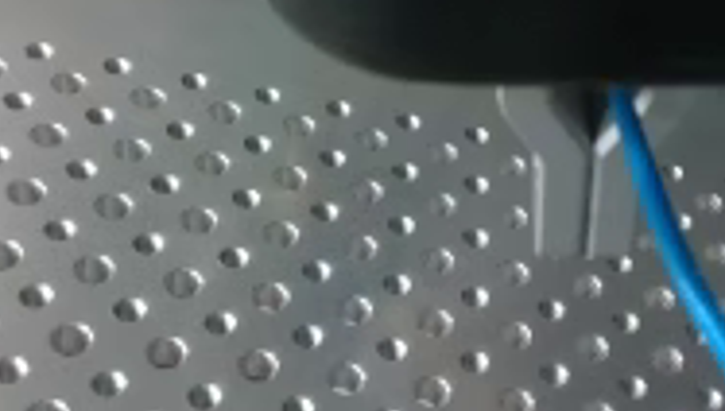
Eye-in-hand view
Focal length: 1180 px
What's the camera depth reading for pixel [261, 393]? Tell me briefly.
Roughly 0.264 m.

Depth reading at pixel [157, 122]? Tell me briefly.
That's 0.316 m.

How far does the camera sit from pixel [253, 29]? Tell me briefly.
It's roughly 0.348 m from the lens.

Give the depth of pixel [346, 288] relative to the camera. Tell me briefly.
0.288 m, roughly.

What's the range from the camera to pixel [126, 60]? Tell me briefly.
The depth is 0.329 m.

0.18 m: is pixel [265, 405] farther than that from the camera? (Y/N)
Y

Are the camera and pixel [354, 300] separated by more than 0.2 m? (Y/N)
Y

